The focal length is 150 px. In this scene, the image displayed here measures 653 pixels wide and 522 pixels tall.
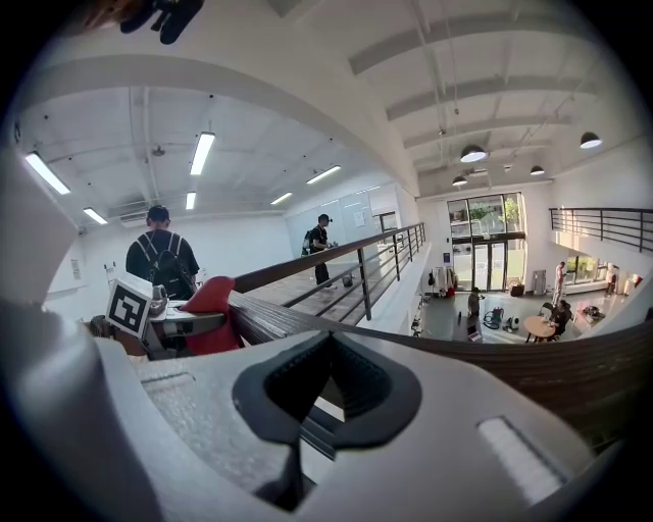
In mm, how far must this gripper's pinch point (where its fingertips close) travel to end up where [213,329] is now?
229

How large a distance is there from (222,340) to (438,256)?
7581 mm

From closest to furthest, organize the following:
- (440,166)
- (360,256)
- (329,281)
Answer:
(329,281), (360,256), (440,166)

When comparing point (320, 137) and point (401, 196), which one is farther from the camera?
point (401, 196)

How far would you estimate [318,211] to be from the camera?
18.538ft

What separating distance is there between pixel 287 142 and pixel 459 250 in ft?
24.608

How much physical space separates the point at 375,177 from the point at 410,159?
1.687m

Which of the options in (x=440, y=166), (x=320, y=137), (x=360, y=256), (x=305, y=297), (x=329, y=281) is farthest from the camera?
(x=440, y=166)

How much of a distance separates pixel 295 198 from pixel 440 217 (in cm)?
624.1

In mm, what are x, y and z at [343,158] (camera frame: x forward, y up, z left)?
(4412, 3143, -361)

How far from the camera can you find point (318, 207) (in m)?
5.600

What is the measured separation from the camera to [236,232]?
18.066 ft

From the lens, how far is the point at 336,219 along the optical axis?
5269mm

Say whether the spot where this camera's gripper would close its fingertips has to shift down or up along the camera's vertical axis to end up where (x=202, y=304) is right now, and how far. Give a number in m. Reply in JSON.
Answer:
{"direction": "down", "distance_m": 0.030}

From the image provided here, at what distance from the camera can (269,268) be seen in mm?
748

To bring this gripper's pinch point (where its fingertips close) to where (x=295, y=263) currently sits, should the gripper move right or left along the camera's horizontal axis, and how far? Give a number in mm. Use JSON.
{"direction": "left", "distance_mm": 201}

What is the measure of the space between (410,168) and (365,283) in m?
4.811

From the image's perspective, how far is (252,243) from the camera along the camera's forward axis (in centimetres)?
596.5

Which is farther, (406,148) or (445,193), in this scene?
(445,193)

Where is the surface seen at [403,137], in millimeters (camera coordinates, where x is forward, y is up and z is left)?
(3406, 3331, -1982)

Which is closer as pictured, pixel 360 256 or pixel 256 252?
pixel 360 256

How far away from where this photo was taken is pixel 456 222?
213.98 inches

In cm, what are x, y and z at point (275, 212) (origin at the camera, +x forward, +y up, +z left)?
(657.0, 200.9, 252.1)

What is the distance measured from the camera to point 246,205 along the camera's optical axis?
18.238ft

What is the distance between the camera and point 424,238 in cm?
611.6

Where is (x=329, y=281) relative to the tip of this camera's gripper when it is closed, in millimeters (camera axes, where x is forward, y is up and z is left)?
(1033, -133, 14)

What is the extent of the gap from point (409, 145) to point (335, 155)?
2215 mm
